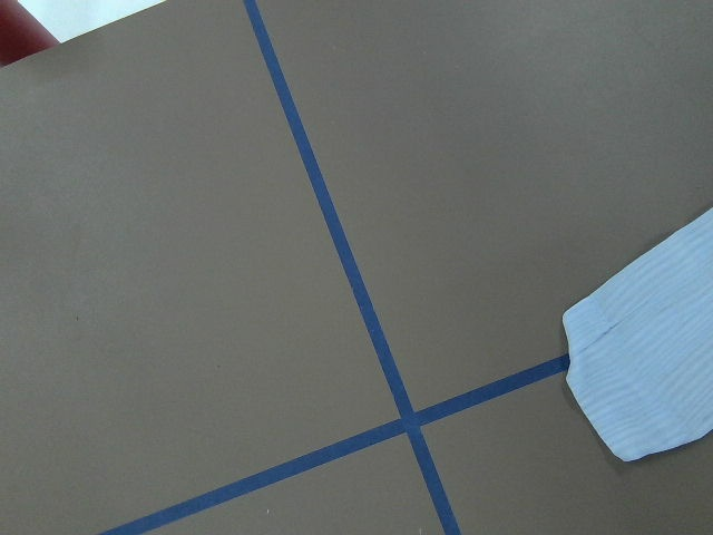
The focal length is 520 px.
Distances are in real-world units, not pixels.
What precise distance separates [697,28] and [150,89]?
0.440m

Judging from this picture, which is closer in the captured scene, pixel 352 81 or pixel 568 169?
pixel 568 169

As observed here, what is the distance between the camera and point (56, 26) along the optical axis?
0.567m

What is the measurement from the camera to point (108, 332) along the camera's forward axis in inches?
15.43

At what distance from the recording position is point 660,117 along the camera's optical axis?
1.276 ft

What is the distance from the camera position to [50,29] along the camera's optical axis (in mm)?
566

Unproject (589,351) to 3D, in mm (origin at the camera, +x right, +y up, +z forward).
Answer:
(159, -55, 353)

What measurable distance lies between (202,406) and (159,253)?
0.121 meters

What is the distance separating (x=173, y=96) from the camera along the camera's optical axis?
42.9 centimetres

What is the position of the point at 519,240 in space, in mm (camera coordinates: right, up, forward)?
(119, 22, 379)

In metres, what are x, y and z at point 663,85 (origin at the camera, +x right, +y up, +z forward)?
(0.234, 0.141, 0.394)

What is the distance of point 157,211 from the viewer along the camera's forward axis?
40.9cm

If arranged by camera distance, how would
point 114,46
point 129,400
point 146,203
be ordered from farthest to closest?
1. point 114,46
2. point 146,203
3. point 129,400

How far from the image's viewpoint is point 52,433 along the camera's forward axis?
0.380 metres

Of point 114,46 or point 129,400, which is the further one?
point 114,46

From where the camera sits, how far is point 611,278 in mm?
369

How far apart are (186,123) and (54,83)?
128 mm

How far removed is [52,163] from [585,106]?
1.403 ft

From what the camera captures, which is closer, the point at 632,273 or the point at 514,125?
the point at 632,273

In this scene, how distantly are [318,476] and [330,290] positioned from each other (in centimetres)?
13.0

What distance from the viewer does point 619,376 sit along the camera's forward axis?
351mm

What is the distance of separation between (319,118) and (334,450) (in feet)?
0.827

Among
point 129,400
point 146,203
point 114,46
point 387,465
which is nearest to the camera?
point 387,465
